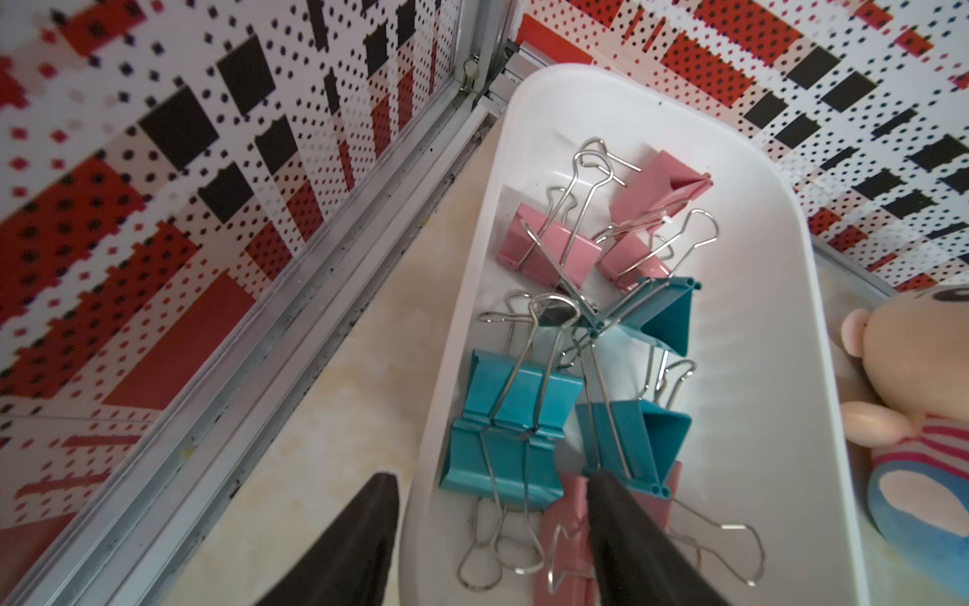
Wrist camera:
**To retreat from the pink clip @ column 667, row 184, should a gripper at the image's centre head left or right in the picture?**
left

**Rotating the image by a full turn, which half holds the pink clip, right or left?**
right

